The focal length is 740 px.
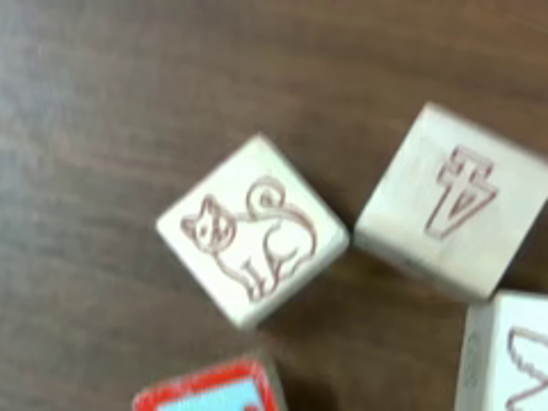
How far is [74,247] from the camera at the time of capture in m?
0.19

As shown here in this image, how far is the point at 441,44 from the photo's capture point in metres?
0.19

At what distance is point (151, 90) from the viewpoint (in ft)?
0.64

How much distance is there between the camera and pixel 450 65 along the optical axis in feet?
0.62

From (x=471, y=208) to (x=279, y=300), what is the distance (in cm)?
4.3

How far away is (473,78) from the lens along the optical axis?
190mm

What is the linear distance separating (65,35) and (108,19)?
0.01 meters

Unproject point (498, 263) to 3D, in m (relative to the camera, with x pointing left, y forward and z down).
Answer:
(-0.044, 0.154, 0.012)

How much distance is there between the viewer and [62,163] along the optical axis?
19.3cm

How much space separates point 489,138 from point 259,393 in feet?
0.23

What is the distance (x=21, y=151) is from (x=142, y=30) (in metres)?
0.04

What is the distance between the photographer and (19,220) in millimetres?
192

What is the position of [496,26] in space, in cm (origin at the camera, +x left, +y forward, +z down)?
(-5.3, 19.1, -4.3)

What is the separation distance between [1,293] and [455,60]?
13.0 cm

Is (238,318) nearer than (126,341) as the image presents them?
Yes

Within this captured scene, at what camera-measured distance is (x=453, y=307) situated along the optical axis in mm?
183

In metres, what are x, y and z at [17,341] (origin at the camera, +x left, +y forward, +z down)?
(0.068, 0.188, 0.036)

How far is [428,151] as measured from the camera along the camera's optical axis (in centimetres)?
15.8

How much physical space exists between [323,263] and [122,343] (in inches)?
2.38

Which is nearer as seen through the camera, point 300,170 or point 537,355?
point 537,355

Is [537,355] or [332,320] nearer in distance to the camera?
[537,355]
